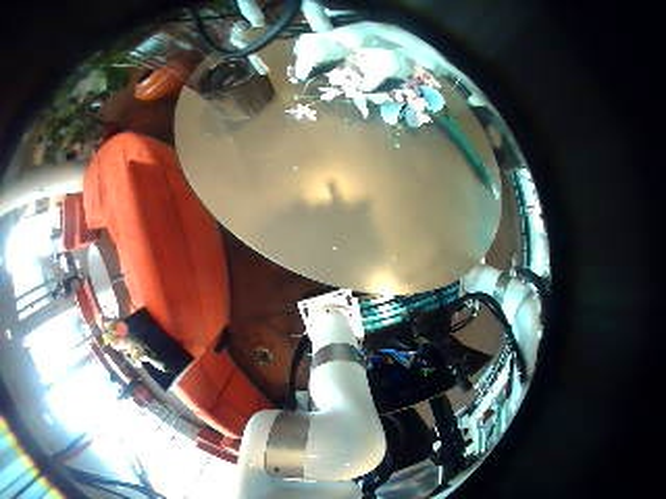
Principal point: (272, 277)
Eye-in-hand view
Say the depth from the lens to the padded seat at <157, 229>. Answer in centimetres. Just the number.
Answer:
58.8
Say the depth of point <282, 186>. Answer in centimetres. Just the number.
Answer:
23.9
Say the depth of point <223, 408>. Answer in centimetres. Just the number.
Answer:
110.9
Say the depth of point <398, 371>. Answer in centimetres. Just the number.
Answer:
35.7
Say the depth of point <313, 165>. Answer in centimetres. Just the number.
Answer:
21.5
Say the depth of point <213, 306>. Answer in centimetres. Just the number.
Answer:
94.6
